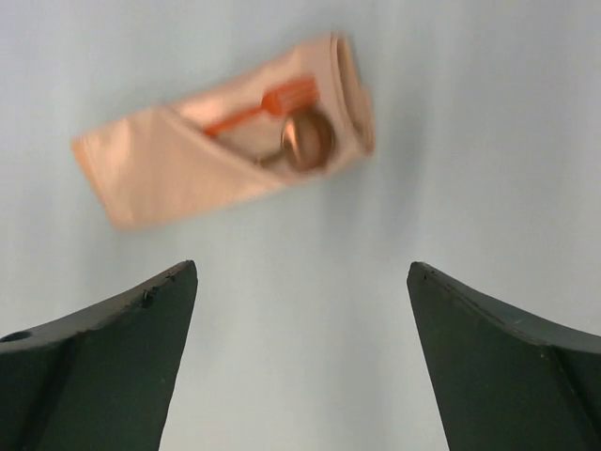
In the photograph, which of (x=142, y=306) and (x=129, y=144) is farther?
(x=129, y=144)

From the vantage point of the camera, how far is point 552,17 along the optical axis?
0.231 metres

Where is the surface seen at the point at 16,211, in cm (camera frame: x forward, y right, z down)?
(39.0, -31.0, -1.7)

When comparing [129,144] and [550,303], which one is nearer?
[550,303]

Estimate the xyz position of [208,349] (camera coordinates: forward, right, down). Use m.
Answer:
(0.337, -0.088, 0.111)

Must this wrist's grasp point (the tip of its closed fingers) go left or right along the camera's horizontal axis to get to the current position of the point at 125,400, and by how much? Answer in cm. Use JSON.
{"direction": "left", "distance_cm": 4.4}

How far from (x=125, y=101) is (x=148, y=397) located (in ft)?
1.008

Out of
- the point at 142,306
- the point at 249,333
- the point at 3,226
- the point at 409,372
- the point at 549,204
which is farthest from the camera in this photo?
the point at 3,226

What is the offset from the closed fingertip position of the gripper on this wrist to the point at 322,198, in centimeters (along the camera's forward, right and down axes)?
(14.0, 1.5, -4.0)

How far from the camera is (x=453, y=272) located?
267mm

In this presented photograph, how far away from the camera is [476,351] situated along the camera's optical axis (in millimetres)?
92

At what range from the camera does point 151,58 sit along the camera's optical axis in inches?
12.64

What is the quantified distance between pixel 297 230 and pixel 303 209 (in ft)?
0.058

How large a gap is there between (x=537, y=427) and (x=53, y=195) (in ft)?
1.425

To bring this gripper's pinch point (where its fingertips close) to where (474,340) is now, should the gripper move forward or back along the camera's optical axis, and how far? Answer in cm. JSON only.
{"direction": "back", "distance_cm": 5.6}

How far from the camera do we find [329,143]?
0.255 meters

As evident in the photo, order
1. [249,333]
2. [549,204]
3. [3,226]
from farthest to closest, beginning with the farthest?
[3,226] > [249,333] > [549,204]

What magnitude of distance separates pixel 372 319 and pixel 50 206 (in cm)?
34.1

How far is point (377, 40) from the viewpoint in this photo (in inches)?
10.40

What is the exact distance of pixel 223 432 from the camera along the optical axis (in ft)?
1.125

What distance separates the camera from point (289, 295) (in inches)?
12.11

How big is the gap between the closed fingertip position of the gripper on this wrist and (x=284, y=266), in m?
0.158

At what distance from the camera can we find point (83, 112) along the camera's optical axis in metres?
0.350

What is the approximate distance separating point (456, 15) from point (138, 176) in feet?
0.883

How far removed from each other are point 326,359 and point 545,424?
0.249 m

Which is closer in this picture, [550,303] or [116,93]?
[550,303]

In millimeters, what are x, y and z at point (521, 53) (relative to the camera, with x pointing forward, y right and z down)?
(238, 142, -115)
